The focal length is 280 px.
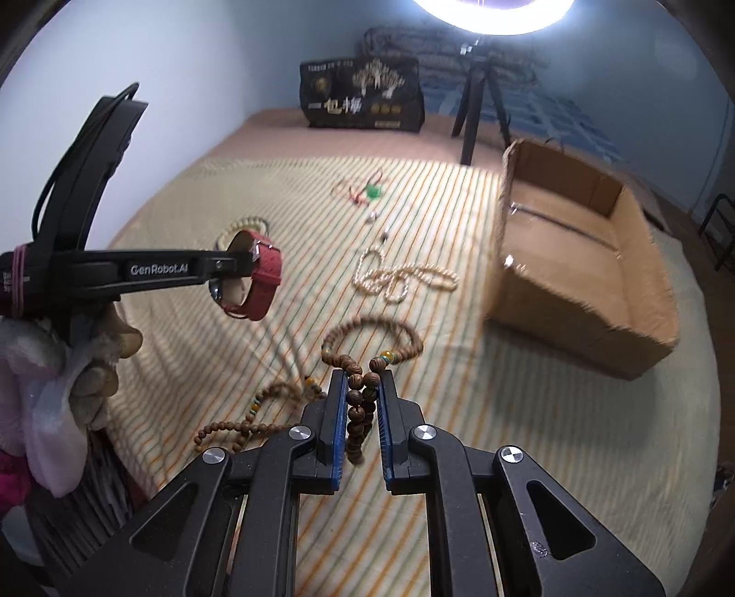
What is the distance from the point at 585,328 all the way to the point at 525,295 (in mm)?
51

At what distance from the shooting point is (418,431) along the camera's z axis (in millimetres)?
79

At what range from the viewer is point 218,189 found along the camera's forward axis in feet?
1.239

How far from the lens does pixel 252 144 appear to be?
0.479 metres

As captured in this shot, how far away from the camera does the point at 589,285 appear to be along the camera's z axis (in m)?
0.207

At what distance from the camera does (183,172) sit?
45.9 cm

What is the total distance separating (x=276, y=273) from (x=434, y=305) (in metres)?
0.126

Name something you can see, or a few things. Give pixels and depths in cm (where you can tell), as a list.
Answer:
- open cardboard box [574,257]: 22.9 cm
- long brown wooden bead necklace [359,413]

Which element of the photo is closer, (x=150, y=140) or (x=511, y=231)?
(x=511, y=231)

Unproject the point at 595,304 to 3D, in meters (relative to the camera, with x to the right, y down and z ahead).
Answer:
(0.213, -0.001, 0.193)

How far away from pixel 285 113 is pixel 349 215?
0.503 m

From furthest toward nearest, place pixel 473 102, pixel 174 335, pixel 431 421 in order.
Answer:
pixel 473 102
pixel 174 335
pixel 431 421

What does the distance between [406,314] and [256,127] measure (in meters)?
0.609

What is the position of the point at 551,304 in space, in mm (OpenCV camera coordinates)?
(116, -1, 145)

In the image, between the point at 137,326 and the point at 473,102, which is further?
the point at 473,102

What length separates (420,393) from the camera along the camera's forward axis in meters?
0.183

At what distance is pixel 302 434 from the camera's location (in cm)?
7.7

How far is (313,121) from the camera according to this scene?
484 mm
